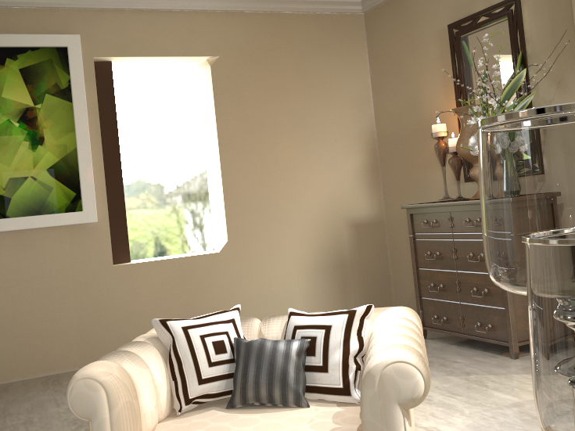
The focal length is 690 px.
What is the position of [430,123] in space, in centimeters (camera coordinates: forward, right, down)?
(465, 95, -61)

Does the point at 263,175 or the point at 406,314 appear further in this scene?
the point at 263,175

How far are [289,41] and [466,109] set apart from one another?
5.16 feet

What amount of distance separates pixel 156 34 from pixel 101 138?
0.78 metres

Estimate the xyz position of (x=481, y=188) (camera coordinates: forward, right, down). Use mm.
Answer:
(1153, 318, -44)

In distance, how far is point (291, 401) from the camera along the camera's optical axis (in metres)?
1.83

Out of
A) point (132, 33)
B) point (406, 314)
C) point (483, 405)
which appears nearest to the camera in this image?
point (406, 314)

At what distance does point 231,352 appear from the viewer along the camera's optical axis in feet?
6.37

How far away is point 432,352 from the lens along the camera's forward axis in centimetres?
387

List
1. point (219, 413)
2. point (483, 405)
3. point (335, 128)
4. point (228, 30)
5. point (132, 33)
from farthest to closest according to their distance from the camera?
point (335, 128) → point (228, 30) → point (132, 33) → point (483, 405) → point (219, 413)

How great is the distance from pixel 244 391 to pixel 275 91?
3.32 meters

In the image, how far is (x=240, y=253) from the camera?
15.5ft

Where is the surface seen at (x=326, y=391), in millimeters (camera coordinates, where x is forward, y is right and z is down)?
(1852, 102, 463)

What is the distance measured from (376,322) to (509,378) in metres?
1.51

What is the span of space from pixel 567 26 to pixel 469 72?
755 mm

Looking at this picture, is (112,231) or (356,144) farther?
(356,144)

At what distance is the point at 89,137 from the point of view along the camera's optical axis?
4.25 metres

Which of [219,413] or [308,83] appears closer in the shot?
[219,413]

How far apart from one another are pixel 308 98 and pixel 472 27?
1.30 m

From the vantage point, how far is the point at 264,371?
6.03ft

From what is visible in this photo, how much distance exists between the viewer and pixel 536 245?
0.88 m

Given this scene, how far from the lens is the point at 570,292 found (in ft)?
2.71

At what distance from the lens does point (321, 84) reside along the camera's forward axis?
16.5ft
